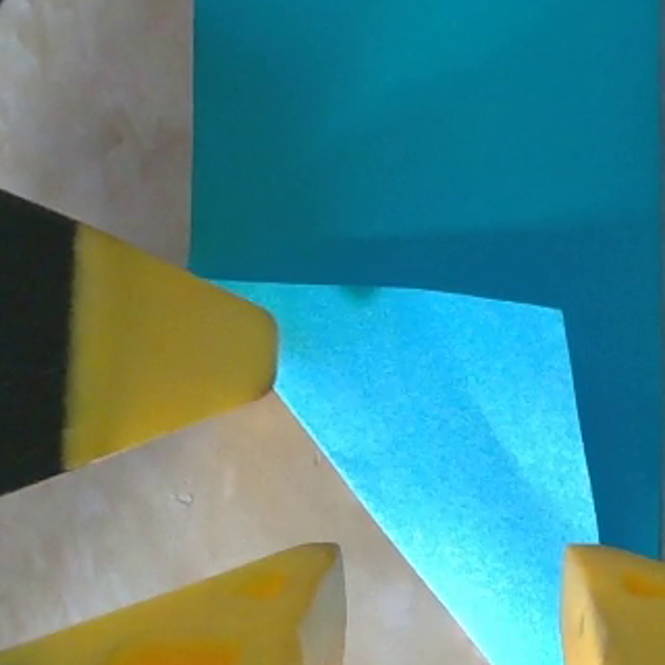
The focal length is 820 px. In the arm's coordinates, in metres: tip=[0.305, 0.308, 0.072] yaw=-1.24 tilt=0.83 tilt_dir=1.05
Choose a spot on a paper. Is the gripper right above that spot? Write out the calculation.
Paper: at (431, 42)
Spot straight below the gripper: (653, 517)
Gap right in the picture: about -0.043 m
Gap up in the picture: about 0.096 m
Picture right, in the arm's axes = (cos(yaw), sin(yaw)) = (cos(-1.24), sin(-1.24)) = (0.325, -0.946)
Picture up, in the arm's axes = (-sin(yaw), cos(yaw)) = (0.946, 0.325)
Move = gap right * picture right + gap up * picture up = -0.043 * (0.325, -0.946) + 0.096 * (0.946, 0.325) = (0.077, 0.072) m
Goal = tip + move = (0.305, 0.308) + (0.077, 0.072) = (0.382, 0.380) m
Distance to move = sqrt(0.077^2 + 0.072^2) = 0.105 m
Lined up (within 0.02 m)? 0.105 >= 0.02, so no
